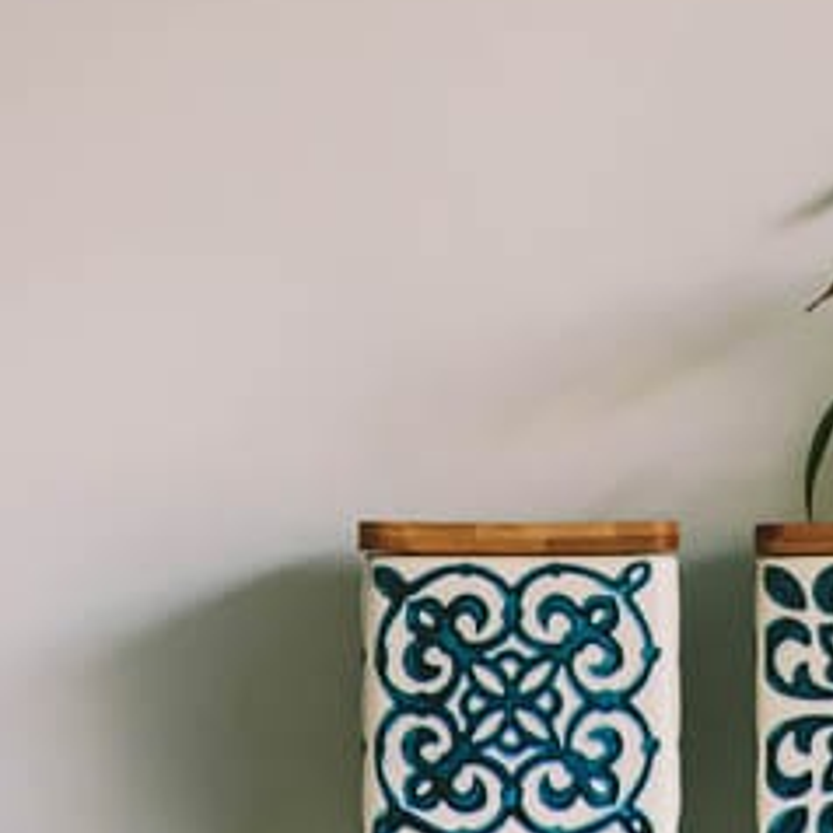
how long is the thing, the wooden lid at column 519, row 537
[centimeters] about 11.9 cm
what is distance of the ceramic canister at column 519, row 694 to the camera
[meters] about 1.426 m
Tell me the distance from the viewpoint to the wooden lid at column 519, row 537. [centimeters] about 143.0 cm
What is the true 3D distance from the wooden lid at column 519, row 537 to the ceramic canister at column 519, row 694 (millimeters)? about 58 mm
